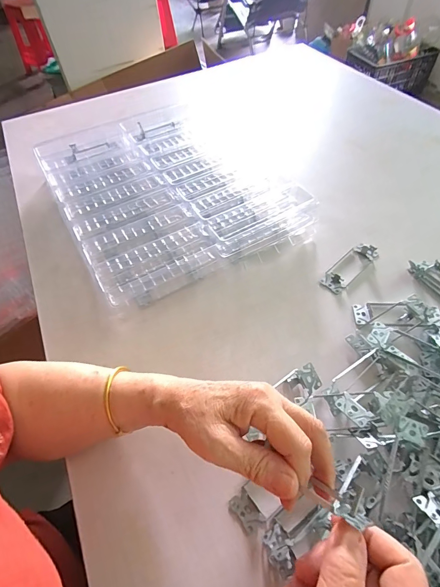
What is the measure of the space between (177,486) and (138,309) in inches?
8.83

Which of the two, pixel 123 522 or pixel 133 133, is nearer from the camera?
pixel 123 522

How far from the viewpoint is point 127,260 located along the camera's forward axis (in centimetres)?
45.8

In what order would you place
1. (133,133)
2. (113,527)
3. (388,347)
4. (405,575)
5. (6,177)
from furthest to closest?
(6,177), (133,133), (388,347), (113,527), (405,575)

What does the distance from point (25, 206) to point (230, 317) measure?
461 millimetres

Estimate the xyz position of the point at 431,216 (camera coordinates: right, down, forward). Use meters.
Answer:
(0.343, -0.124, 0.532)

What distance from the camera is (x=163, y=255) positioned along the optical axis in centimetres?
46.9

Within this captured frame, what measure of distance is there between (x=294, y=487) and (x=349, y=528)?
0.134 ft

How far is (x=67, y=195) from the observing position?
56.9 cm

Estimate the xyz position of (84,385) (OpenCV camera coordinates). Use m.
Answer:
(-0.131, 0.089, 0.319)

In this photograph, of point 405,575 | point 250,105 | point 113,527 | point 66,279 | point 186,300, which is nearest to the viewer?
point 405,575

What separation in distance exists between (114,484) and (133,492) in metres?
0.022

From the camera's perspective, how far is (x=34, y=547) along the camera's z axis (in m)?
0.235

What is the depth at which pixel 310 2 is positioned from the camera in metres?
2.110

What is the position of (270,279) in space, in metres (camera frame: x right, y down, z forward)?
(0.074, -0.020, 0.479)

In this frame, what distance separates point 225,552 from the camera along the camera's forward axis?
0.299 m

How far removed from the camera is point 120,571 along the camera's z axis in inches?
11.55

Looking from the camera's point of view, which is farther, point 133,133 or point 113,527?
point 133,133

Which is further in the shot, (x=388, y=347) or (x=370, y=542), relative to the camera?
(x=388, y=347)

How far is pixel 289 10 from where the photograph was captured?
2147mm

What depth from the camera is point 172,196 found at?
0.540 metres

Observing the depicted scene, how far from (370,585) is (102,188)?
1.992ft

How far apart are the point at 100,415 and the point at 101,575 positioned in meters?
0.137
